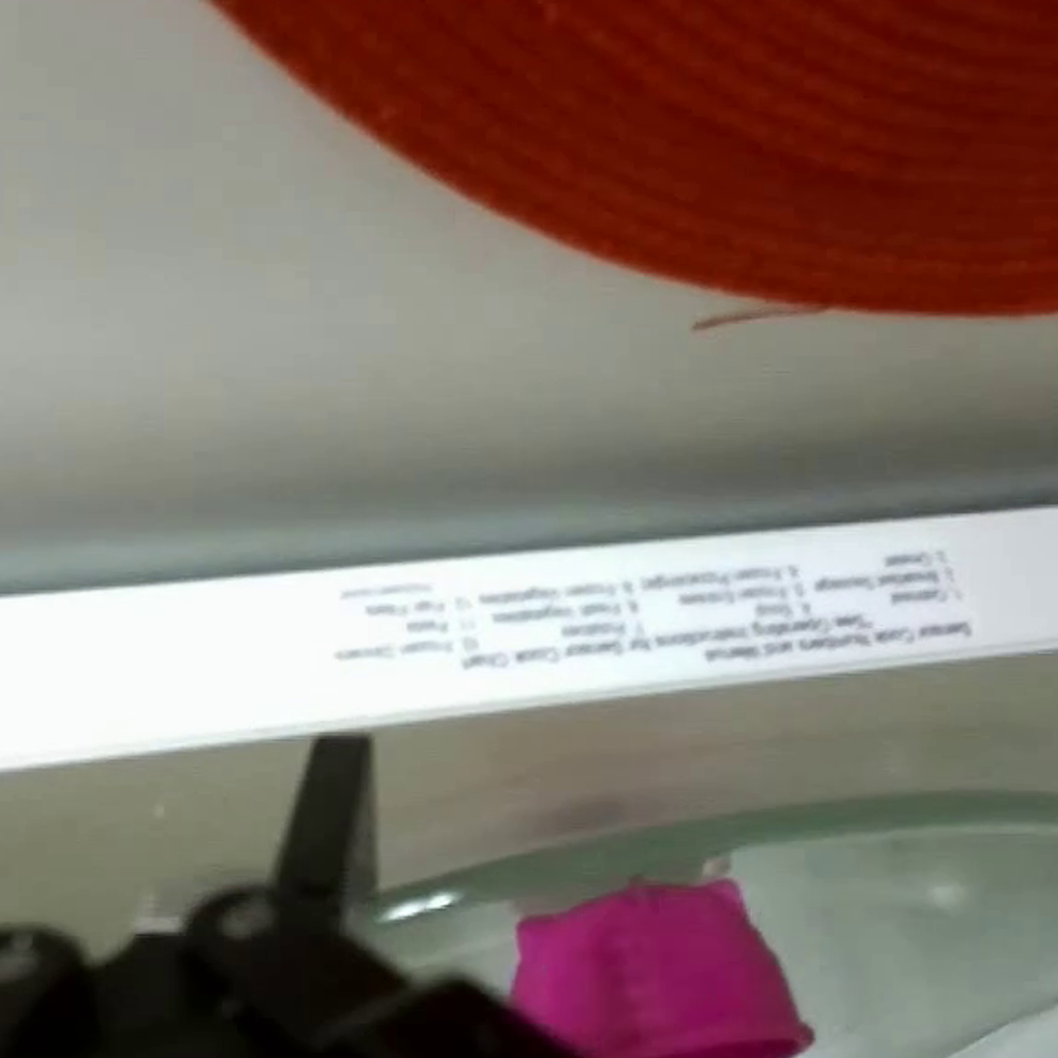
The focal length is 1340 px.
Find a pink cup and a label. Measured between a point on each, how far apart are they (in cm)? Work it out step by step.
Pink cup: at (651, 973), depth ≈ 24.6 cm
Label: at (820, 605), depth ≈ 24.9 cm
Offset across the image ≈ 7.5 cm
Depth offset = 24.9 − 24.6 = 0.3 cm
Total distance = √(offset across the image² + depth offset²) = √(7.5² + 0.3²) = 7.5 cm
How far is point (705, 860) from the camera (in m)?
0.261
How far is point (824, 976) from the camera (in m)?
0.383
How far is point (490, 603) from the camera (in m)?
0.239
